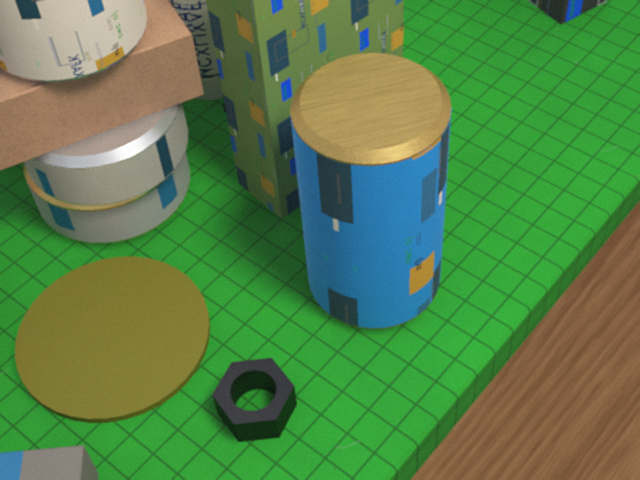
Measured from the camera, the farther of the coaster @ column 112, row 339 and the can @ column 372, row 186 is the coaster.
Seen from the camera, the nut @ column 246, row 382 lies at a depth of 0.44 m.
When the spot at pixel column 609, row 118 and the spot at pixel column 158, row 346 are compared by distance to the camera, the closer is the spot at pixel column 158, row 346.
Between the spot at pixel column 354, row 132 and the spot at pixel column 566, row 319, the more distant from the lens is the spot at pixel column 566, row 319.
By my estimate, the spot at pixel column 333, row 125 is 0.38 m from the camera.
Relative to the camera, the spot at pixel column 344, row 67 sits at a depth of 0.41 m.
The distance between the lens and the spot at pixel column 70, row 399 is 0.45 m.
The straight-line distance between the coaster @ column 112, row 339 and the can @ column 372, row 186 is 0.16 m.
